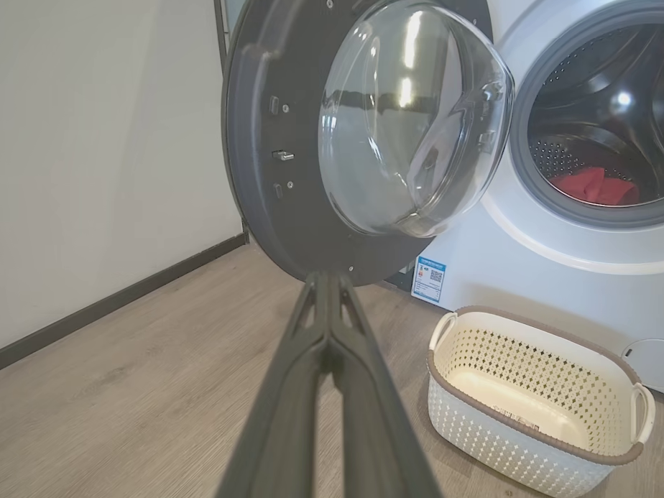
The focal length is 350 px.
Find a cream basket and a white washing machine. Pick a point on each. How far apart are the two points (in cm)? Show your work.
Cream basket: pixel (527, 445), depth ~ 45.8 cm
White washing machine: pixel (598, 293), depth ~ 63.2 cm
Gap in the image plane ~ 28.5 cm
Depth gap = 63.2 - 45.8 = 17.4 cm
Straight-line distance = sqrt(gap in the image plane**2 + depth gap**2) = sqrt(28.5**2 + 17.4**2) = 33.4 cm
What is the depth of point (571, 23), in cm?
50.7
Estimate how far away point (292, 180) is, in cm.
37.6
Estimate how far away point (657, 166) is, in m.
0.518
